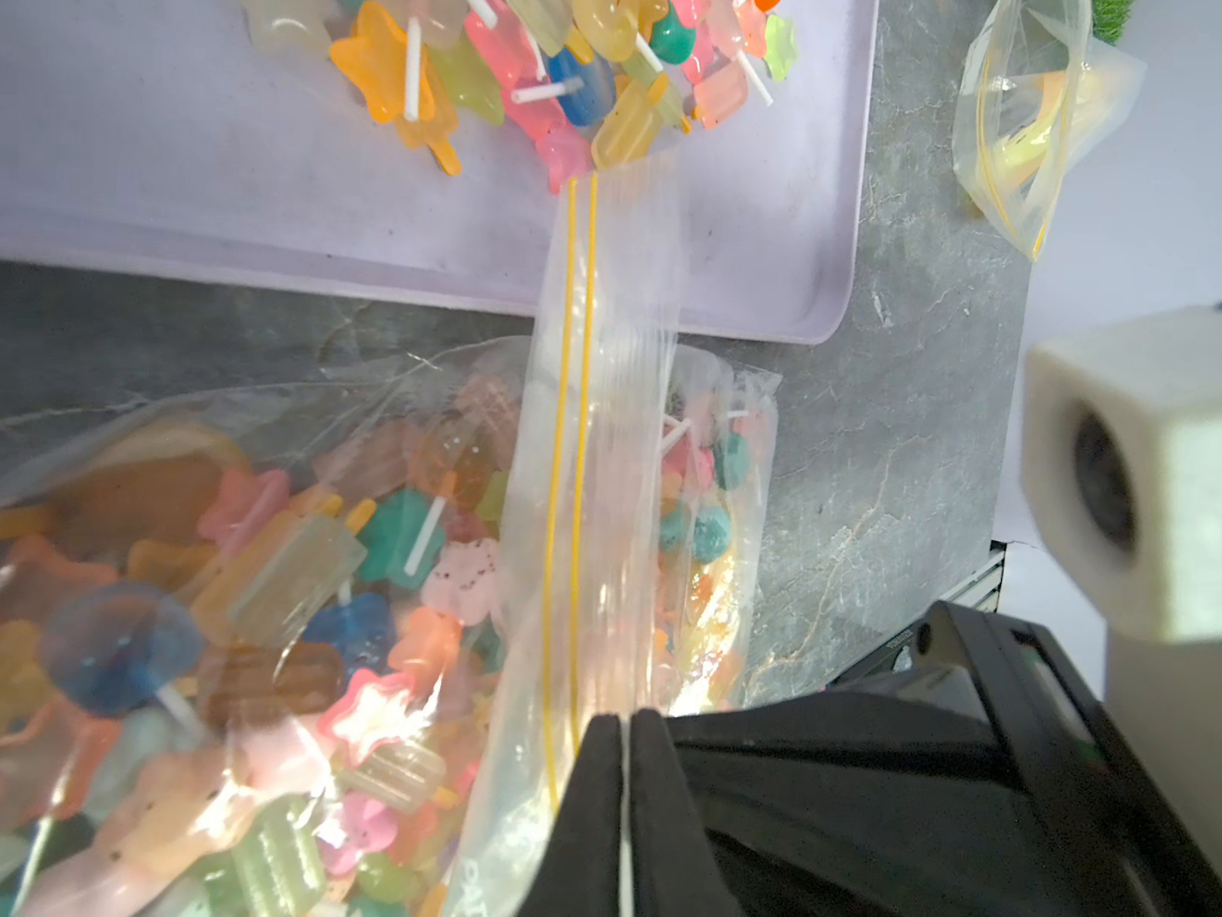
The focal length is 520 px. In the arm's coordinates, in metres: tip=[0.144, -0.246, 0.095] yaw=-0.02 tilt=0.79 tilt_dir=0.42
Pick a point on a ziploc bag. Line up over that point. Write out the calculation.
Ziploc bag: at (186, 646)
Going straight down, the gripper lands at: (473, 632)
Offset right in the image ≈ -0.056 m
Offset up in the image ≈ 0.016 m (measured parallel to the ground, though from here the point appears below the landing spot)
Image right, in the arm's axes = (cos(yaw), sin(yaw)) = (cos(-0.02), sin(-0.02)) = (1.000, -0.020)
Image up, in the arm's axes = (-sin(yaw), cos(yaw)) = (0.020, 1.000)
Move = offset right * image right + offset up * image up = -0.056 * (1.000, -0.020) + 0.016 * (0.020, 1.000) = (-0.056, 0.017) m
Target = tip + move = (0.144, -0.246) + (-0.056, 0.017) = (0.088, -0.229) m
Distance to move = sqrt((-0.056)^2 + 0.017^2) = 0.059 m
Lined up to begin with (within 0.02 m)? 0.059 >= 0.02, so no
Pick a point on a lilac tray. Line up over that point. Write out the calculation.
Lilac tray: at (89, 132)
Going straight down, the gripper lands at: (473, 632)
Offset right in the image ≈ -0.060 m
Offset up in the image ≈ 0.104 m
Image right, in the arm's axes = (cos(yaw), sin(yaw)) = (cos(-0.02), sin(-0.02)) = (1.000, -0.020)
Image up, in the arm's axes = (-sin(yaw), cos(yaw)) = (0.020, 1.000)
Move = offset right * image right + offset up * image up = -0.060 * (1.000, -0.020) + 0.104 * (0.020, 1.000) = (-0.058, 0.105) m
Target = tip + move = (0.144, -0.246) + (-0.058, 0.105) = (0.086, -0.141) m
Distance to move = sqrt((-0.058)^2 + 0.105^2) = 0.120 m
Lined up to begin with (within 0.02 m)? 0.120 >= 0.02, so no
